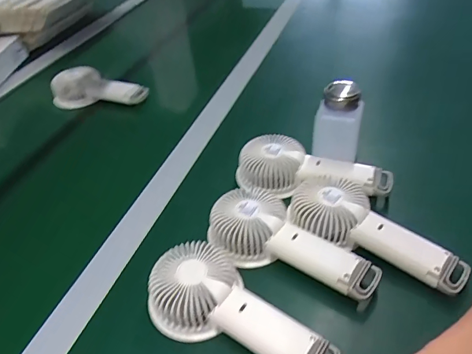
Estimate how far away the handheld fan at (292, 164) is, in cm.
47.7
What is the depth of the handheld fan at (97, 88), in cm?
70.1
